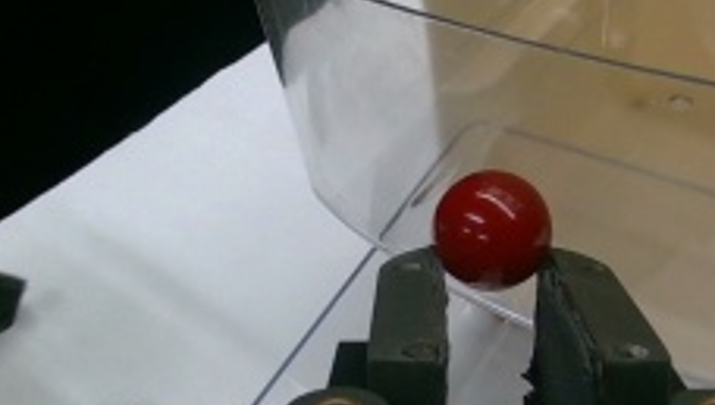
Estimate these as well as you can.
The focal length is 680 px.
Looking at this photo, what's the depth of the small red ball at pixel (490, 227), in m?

It's roughly 0.10m from the lens.

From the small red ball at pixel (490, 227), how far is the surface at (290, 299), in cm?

Somewhere around 19cm.

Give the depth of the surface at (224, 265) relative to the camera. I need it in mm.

It's 302mm away.

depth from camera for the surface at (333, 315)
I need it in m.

The depth is 0.27m.

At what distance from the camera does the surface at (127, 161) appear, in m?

Estimated at 0.37m.

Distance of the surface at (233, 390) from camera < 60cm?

Yes

